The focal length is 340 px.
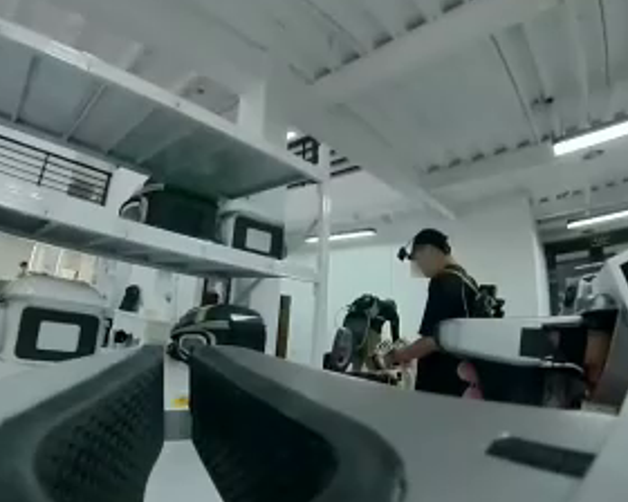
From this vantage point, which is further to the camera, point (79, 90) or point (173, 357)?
point (173, 357)

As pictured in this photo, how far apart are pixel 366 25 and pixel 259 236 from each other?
152.8cm

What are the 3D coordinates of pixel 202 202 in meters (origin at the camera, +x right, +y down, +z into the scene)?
(-0.371, -0.160, 1.105)

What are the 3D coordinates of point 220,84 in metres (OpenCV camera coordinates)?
(-0.544, -1.070, 1.937)

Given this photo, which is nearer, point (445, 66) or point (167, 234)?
point (167, 234)

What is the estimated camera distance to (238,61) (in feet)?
6.24

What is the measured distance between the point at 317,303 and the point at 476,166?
3.05 meters

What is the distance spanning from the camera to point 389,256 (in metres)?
5.38

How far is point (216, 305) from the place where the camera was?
1.35 m

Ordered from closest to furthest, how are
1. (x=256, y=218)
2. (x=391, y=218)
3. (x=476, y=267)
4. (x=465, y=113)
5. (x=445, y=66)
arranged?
(x=256, y=218)
(x=445, y=66)
(x=465, y=113)
(x=476, y=267)
(x=391, y=218)

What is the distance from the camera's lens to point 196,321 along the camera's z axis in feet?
4.23

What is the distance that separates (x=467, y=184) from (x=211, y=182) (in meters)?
3.30

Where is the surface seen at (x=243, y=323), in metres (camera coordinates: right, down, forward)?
(-0.265, 0.294, 1.343)

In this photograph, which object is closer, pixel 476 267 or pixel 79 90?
pixel 79 90

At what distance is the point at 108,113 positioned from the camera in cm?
91.3

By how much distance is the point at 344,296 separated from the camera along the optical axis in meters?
5.63

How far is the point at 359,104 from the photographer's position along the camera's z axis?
2697 millimetres

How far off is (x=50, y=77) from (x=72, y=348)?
827mm

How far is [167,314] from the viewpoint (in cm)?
390.0

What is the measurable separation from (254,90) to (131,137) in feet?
3.72

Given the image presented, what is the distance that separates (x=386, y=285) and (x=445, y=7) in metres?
4.05

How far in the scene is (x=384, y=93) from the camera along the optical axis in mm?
2548

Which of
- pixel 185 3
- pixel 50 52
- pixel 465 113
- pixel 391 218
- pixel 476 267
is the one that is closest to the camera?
pixel 50 52
